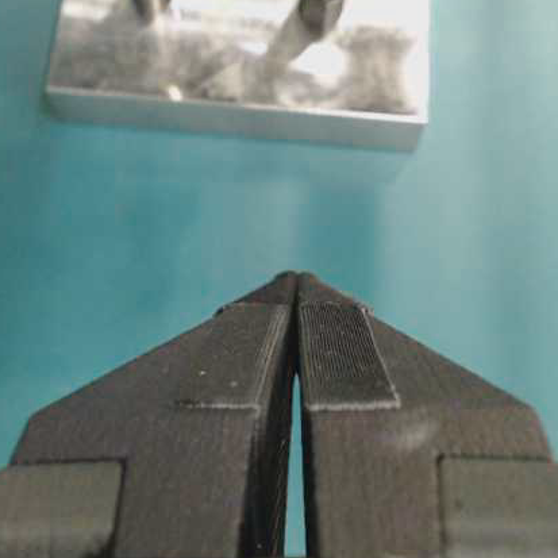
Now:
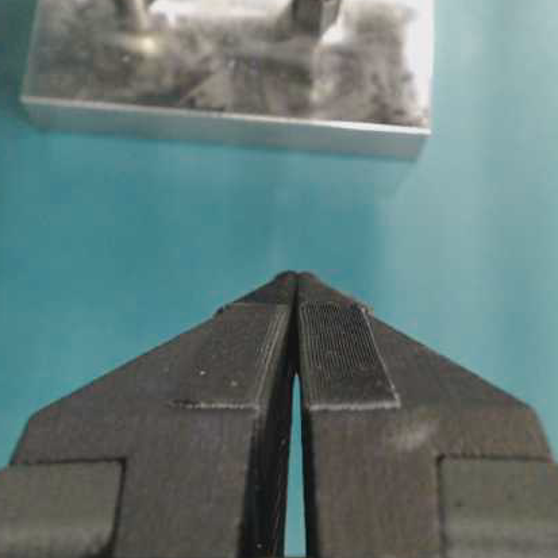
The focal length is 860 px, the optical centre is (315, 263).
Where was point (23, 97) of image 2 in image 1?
[48, 87]
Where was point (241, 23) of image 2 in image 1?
[251, 22]
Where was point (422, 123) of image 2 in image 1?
[419, 113]
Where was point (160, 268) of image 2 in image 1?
[173, 247]
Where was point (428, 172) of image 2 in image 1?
[425, 161]
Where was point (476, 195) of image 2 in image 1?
[470, 183]
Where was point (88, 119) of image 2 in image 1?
[108, 109]
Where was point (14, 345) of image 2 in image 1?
[35, 316]
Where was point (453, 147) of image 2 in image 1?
[448, 139]
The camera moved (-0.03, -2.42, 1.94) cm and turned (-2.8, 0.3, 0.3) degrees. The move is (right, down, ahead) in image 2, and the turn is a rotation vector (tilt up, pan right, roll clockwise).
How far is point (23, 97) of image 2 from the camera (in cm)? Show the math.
Match in image 1: (48, 87)
Lens distortion: small
Without the rotation = (48, 87) rotated by (2.8, -0.3, -0.3) degrees = (39, 44)
Shift in y = 44 − 97 = -53 px
Pixels from centre = 44 − 263 = -219 px
Depth = (focal length × move down − pixels from centre × move ahead) / shift = (860 × (-2.42) − (-219) × 1.94) / (-53) = (-2081.2 − (-424.86)) / (-53) = -1656.34 / (-53) = 31.3 cm
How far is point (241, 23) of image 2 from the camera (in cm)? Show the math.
Match in image 1: (251, 22)
Lens distortion: small
Without the rotation = (251, 22) rotated by (2.8, -0.3, -0.3) degrees = (244, -24)
Shift in y = -24 − 23 = -47 px
Pixels from centre = -24 − 263 = -287 px
Depth = (focal length × move down − pixels from centre × move ahead) / shift = (860 × (-2.42) − (-287) × 1.94) / (-47) = (-2081.2 − (-556.78)) / (-47) = -1524.42 / (-47) = 32.4 cm
